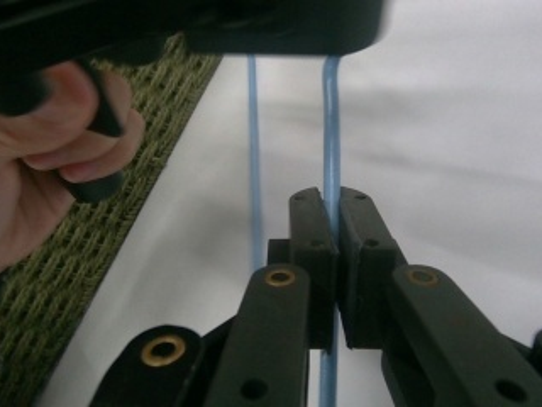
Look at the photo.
Q: depth of point (263, 63)
(1) 9.3 in (2) 17.9 in
A: 1
Q: whether point (517, 243) is farther from the viewer than point (178, 121)
(1) Yes (2) No
A: 2
Q: Which is farther away in this picture, point (530, 161) or point (110, 24)?
(1) point (110, 24) (2) point (530, 161)
A: 2
Q: i need the depth for point (493, 341)
(1) 0.4 in (2) 0.9 in (3) 2.0 in
A: 3
Q: Please estimate how far point (114, 289) lies from point (263, 63).
(1) 11.9 in (2) 7.0 in
A: 2
